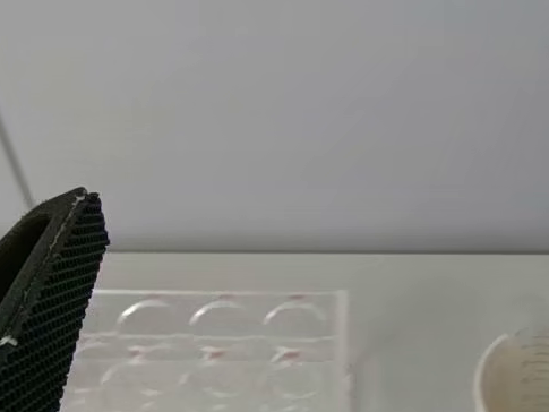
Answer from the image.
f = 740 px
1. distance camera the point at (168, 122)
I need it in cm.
44.7 centimeters
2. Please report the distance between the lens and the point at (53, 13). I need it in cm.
40.5 centimeters
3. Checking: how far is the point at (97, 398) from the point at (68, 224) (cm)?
31.5 centimeters
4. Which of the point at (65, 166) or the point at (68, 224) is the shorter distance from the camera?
The point at (68, 224)
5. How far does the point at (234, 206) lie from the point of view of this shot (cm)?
48.7 centimeters
